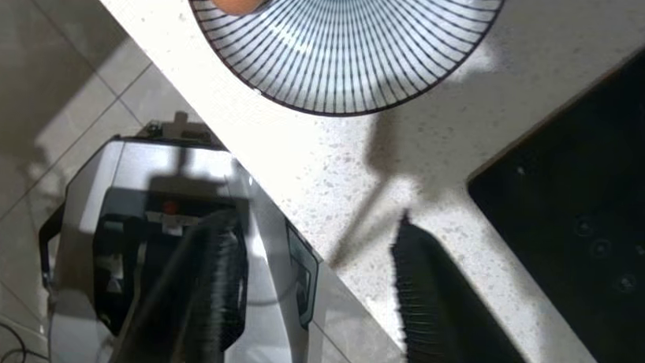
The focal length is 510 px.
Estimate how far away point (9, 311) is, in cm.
137.1
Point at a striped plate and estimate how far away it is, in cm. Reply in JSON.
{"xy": [353, 39], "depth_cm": 30.0}
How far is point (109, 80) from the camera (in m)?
1.16
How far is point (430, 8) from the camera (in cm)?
28.5
